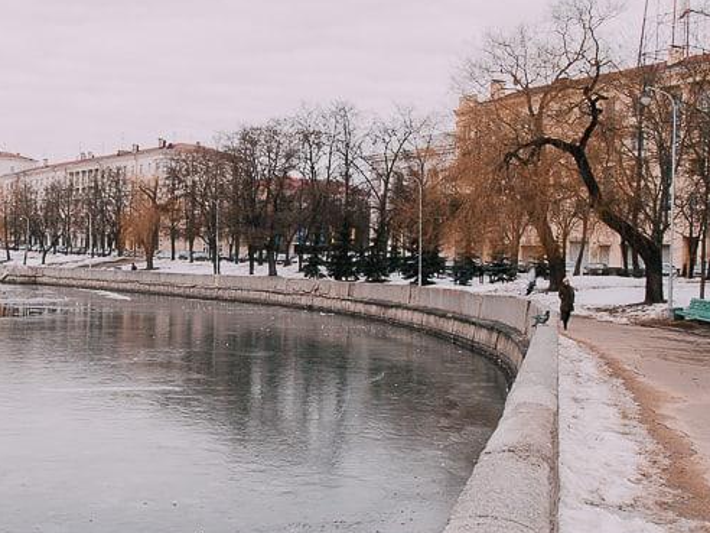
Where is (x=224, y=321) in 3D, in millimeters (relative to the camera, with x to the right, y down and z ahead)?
(-5041, 2108, 34976)

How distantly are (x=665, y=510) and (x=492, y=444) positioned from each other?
1.61 meters

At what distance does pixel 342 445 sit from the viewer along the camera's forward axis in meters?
12.1

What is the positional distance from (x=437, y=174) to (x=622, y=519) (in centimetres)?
4117

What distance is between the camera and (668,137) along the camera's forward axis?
45.5 meters

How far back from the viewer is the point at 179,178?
78900mm

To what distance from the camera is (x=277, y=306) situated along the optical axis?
45550 mm

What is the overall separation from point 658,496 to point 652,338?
19.4 metres

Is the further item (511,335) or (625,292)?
(625,292)

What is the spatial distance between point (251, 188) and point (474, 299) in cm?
4294

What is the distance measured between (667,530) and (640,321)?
2830cm

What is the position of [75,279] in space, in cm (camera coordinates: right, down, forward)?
(-2035, 93, 6542)

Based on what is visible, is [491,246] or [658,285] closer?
[658,285]

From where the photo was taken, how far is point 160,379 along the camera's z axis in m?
18.0

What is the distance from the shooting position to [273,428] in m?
13.2

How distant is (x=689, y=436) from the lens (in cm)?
1106

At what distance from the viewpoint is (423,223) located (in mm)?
61001

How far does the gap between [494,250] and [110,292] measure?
24377mm

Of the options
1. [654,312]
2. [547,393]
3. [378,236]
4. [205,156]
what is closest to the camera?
[547,393]

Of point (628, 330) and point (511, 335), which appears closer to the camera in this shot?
point (511, 335)

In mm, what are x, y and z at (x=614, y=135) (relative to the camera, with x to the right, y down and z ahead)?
(10971, -5587, 40341)

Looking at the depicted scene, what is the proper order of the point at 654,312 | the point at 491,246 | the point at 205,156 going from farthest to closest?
the point at 205,156 > the point at 491,246 > the point at 654,312

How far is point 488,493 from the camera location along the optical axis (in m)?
5.55
